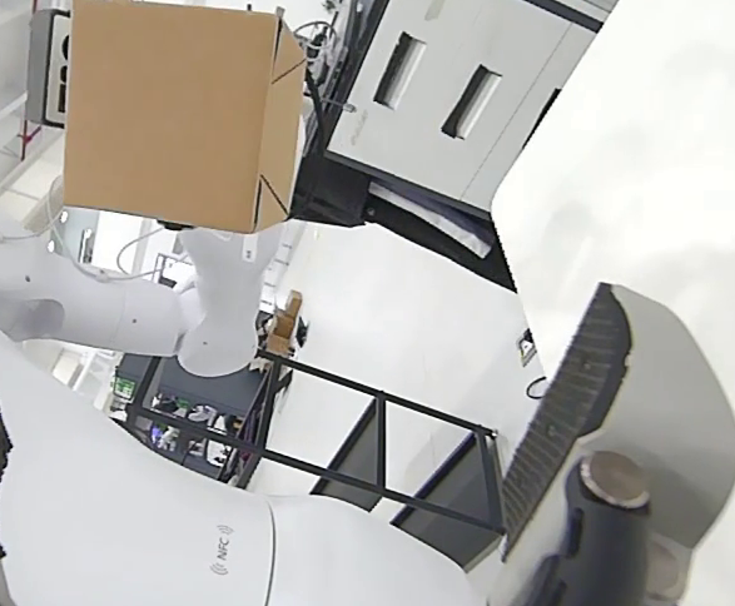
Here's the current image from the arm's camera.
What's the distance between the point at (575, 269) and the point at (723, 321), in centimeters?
About 18.4 cm apart.

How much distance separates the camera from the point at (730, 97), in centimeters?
Estimated at 45.9 cm.

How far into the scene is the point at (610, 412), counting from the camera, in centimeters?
Estimated at 8.8 cm.

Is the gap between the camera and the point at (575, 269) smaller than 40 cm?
nope

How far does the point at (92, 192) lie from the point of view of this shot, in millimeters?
Its depth is about 229 mm.

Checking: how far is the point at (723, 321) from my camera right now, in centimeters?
Around 40.4 cm.

